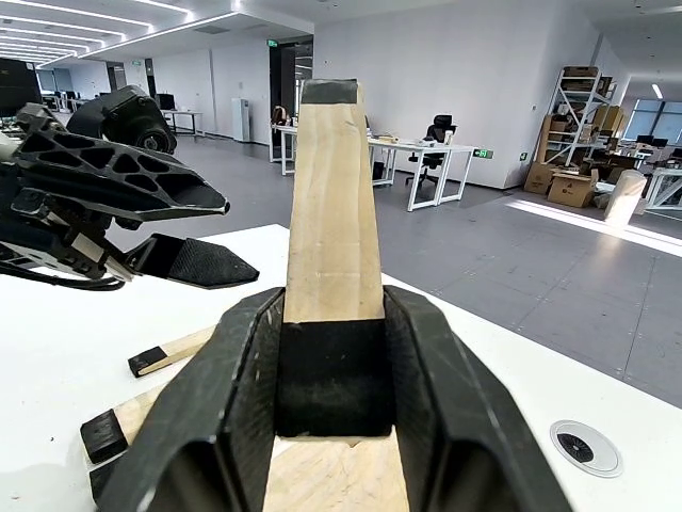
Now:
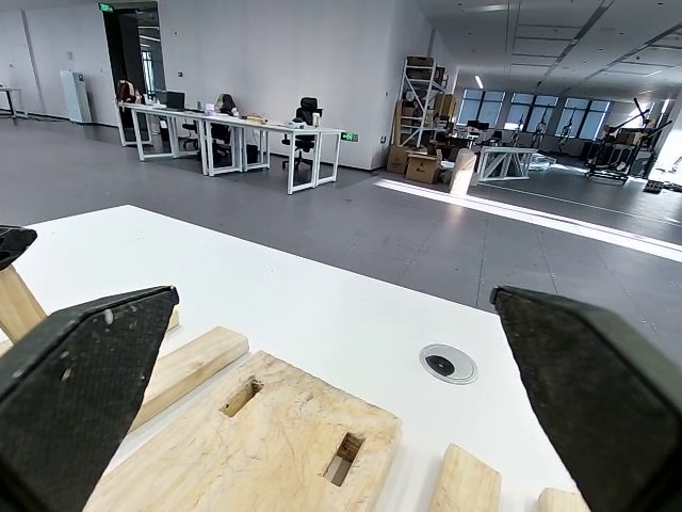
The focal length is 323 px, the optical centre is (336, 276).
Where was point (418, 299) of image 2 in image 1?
[554, 360]
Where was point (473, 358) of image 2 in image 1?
[619, 449]
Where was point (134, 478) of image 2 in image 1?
[274, 481]
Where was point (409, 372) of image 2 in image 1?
hidden
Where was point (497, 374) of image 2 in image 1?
[648, 475]
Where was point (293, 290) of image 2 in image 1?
hidden
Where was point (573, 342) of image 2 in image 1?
on the gripper
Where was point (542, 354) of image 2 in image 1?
on the gripper
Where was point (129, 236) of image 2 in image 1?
[277, 252]
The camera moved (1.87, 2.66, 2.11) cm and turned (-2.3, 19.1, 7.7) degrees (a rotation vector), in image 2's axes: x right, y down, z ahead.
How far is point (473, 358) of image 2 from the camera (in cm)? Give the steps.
Match in image 1: (619, 449)
Lens distortion: small
With the camera's turn undone = (619, 449) rotated by (2.3, -19.1, -7.7) degrees = (479, 377)
Disparity in y = 377 - 358 = 19 px
Pixels from centre = 377 - 276 = 101 px
Depth = (focal length * move down - pixels from centre * move ahead) / disparity = (323 * 2.66 - 101 * 2.11) / 19 = (859.18 - 213.11) / 19 = 646.07 / 19 = 34.0 cm
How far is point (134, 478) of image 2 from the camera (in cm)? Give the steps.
Match in image 1: (274, 481)
Lens distortion: small
With the camera's turn undone = (274, 481) rotated by (2.3, -19.1, -7.7) degrees = (185, 500)
Disparity in x = 185 - 134 = 51 px
Pixels from centre = 185 - 336 = -151 px
Depth = (focal length * move right - pixels from centre * move ahead) / disparity = (323 * 1.87 - (-151) * 2.11) / 51 = (604.01 - (-318.61)) / 51 = 922.62 / 51 = 18.1 cm
